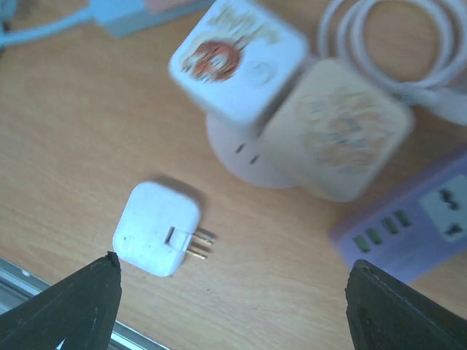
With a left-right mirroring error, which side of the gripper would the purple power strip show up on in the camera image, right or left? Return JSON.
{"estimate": "left"}
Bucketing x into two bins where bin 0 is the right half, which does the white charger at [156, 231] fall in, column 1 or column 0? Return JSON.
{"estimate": "column 1"}
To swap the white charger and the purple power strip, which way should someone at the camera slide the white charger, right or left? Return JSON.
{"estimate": "right"}
